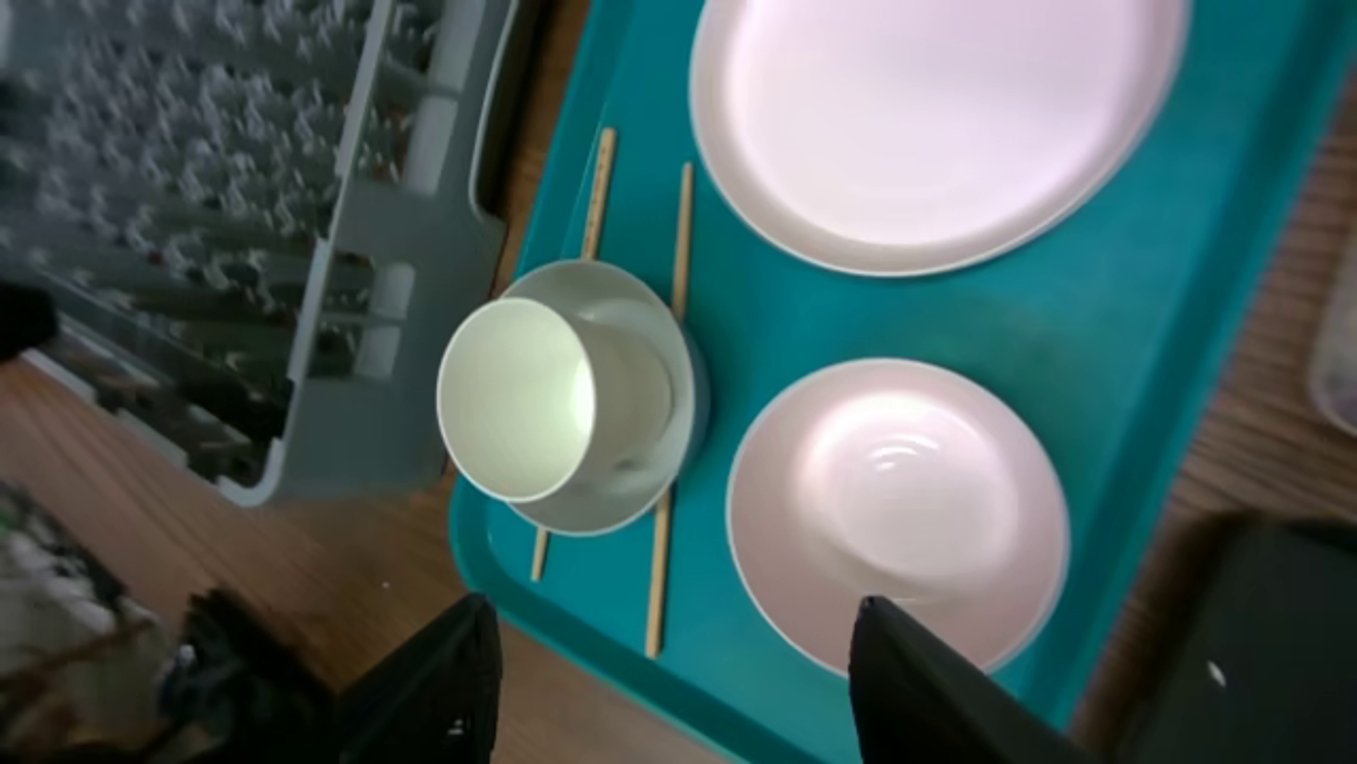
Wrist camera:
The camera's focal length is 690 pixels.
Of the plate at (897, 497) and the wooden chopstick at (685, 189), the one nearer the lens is the plate.
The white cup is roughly 9 cm across.
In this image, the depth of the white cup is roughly 25 cm.
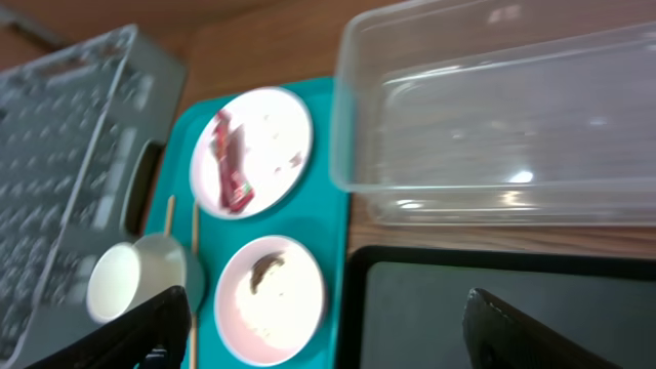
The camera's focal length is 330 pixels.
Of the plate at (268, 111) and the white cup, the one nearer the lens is the white cup.
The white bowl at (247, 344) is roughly 12 cm across.
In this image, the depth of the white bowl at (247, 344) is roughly 33 cm.
